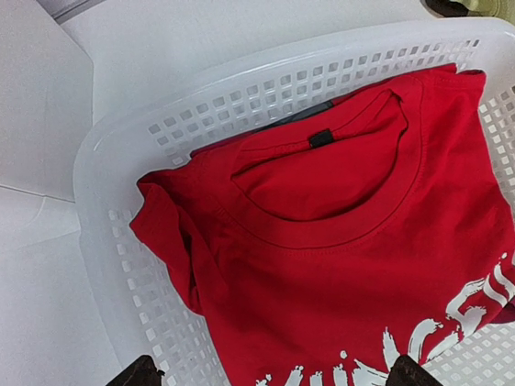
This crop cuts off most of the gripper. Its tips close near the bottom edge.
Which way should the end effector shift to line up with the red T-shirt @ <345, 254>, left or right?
right
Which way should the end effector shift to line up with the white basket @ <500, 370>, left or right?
right
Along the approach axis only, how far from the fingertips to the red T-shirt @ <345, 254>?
~11.9 centimeters
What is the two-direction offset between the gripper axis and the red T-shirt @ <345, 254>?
right: 4.8 centimeters; down: 2.8 centimeters
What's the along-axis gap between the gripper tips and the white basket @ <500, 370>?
~4.2 centimeters
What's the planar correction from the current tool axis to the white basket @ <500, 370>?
right: 16.3 centimeters; down: 8.7 centimeters
